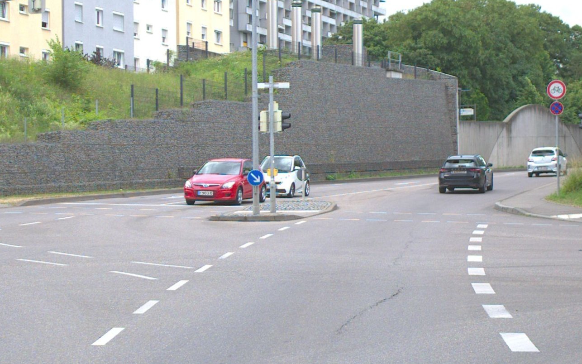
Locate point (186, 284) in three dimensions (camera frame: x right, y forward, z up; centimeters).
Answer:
(-140, 2077, -137)

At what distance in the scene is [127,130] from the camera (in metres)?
60.3

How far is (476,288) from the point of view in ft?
67.6

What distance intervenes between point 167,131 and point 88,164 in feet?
24.1

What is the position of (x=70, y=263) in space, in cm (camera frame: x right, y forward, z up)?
(-344, 2410, -126)

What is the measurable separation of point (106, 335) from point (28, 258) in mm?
10647

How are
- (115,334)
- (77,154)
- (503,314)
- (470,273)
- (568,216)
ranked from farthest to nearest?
(77,154) → (568,216) → (470,273) → (503,314) → (115,334)

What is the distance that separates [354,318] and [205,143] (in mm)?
50361

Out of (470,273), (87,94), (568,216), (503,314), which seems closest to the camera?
(503,314)

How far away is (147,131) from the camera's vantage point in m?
61.9

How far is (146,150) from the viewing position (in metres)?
61.8

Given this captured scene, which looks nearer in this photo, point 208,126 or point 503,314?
point 503,314

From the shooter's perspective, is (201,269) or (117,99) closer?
(201,269)

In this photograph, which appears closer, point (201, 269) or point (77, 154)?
point (201, 269)

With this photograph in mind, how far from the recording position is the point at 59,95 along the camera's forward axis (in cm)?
6170

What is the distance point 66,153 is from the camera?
182 ft

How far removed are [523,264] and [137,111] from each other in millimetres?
40725

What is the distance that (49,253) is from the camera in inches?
1032

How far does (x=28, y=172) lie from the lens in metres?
52.6

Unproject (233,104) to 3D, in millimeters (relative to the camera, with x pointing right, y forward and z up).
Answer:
(-2589, 70162, 3460)

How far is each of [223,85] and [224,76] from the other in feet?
8.35

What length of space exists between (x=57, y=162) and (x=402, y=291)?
36.1 m

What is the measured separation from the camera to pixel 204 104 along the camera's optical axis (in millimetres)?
69391
